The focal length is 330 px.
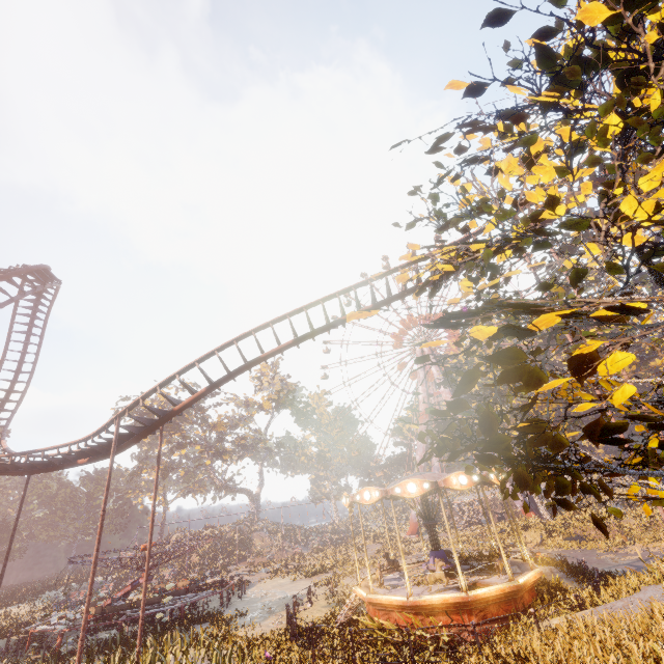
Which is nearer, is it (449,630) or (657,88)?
(657,88)

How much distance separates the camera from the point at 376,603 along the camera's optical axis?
12.8m

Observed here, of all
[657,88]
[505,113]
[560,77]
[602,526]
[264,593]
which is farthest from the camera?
[264,593]

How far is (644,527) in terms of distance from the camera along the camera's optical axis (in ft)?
77.8

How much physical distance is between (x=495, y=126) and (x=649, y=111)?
3.57 ft

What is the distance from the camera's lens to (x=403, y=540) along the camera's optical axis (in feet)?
131

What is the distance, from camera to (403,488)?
13.3 meters

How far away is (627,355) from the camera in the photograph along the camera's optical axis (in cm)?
176

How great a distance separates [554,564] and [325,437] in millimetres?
66221

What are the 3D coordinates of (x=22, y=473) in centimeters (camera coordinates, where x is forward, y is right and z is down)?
(1841, -1717, 785)

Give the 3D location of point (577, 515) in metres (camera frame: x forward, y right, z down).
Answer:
(28.92, 21.38, 15.95)

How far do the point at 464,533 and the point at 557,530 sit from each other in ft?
42.2

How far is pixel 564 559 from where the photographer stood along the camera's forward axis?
1672cm

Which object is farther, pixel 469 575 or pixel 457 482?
pixel 469 575

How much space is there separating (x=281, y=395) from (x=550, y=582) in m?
63.1

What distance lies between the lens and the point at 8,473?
736 inches

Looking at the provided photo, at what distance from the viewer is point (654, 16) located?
2.64m

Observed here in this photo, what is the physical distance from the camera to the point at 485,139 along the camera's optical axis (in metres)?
3.06

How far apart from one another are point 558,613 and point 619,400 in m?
14.8

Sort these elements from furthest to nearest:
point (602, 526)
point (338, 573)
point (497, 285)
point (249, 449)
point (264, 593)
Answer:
1. point (249, 449)
2. point (338, 573)
3. point (264, 593)
4. point (497, 285)
5. point (602, 526)

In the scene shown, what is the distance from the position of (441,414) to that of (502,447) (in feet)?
1.80

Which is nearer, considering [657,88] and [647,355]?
[657,88]

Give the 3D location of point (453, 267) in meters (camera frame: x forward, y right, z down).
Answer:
(4.03, 1.48, -0.79)
